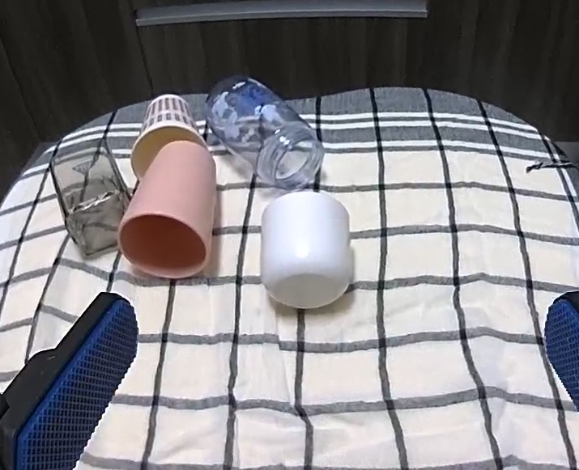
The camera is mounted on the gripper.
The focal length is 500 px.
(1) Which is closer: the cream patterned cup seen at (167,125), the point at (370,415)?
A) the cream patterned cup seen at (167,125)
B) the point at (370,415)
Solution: B)
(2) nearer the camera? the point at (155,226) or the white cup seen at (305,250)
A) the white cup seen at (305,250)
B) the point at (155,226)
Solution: A)
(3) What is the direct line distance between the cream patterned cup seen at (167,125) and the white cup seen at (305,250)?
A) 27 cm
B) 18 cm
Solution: B)
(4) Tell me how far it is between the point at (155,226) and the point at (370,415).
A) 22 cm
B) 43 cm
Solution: A)
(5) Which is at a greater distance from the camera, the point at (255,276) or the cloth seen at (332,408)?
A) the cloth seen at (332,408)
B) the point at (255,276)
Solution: B)
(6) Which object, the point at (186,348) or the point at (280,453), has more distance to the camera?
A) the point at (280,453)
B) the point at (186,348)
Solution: B)
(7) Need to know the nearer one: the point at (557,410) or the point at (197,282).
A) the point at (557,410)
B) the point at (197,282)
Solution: A)
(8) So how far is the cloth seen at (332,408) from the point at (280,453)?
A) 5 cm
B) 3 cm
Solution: A)
